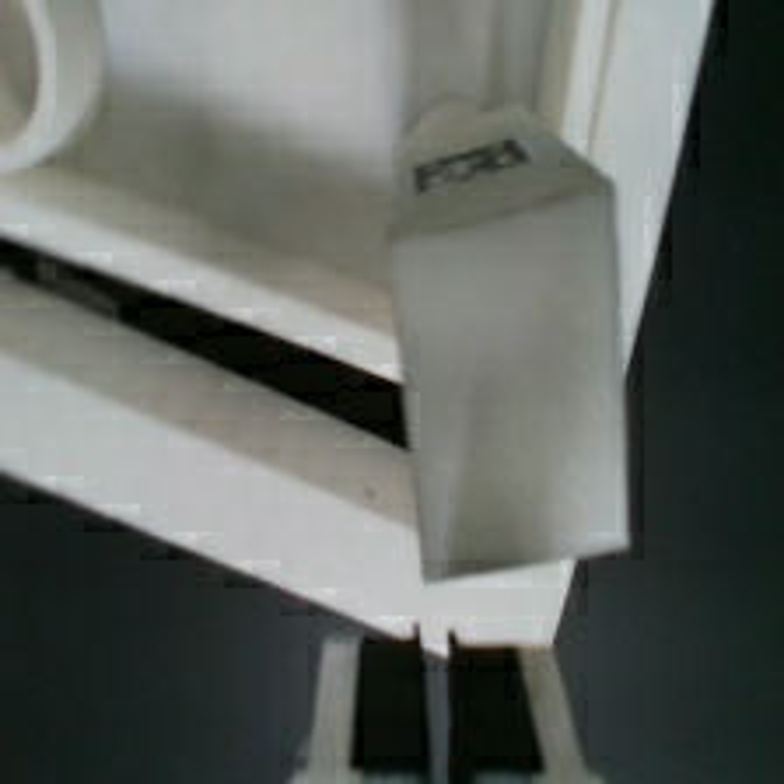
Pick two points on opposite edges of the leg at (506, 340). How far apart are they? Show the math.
Actual size ≈ 3.2 cm
Edge pixels: (400, 345), (617, 335)
Size in pixels = sqrt((617 - 400)^2 + (345 - 335)^2) = 217 px
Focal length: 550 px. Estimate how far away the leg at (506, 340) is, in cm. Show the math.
Distance = focal length * actual size / size in pixels = 550 * 3.2 / 217 = 8.1 cm
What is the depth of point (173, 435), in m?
0.148
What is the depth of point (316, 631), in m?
0.195
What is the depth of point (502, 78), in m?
0.153
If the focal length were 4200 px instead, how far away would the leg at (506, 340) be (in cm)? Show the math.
Distance = focal length * actual size / size in pixels = 4200 * 3.2 / 217 = 61.9 cm
